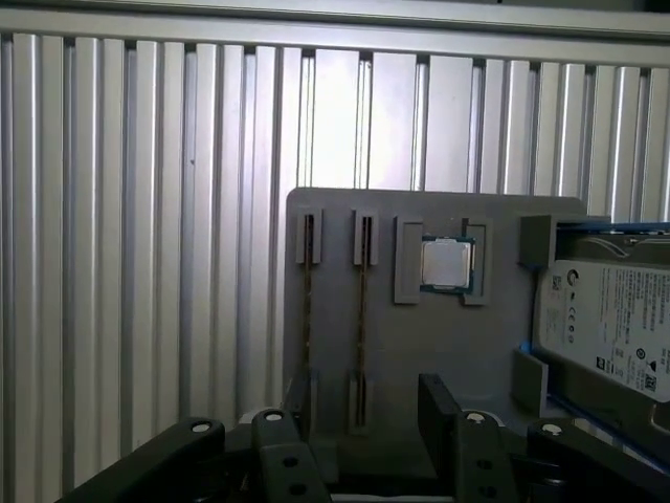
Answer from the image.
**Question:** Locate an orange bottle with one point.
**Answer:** I can't spot any orange bottle.

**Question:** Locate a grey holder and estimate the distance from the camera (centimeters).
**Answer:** (409, 335), 28 cm

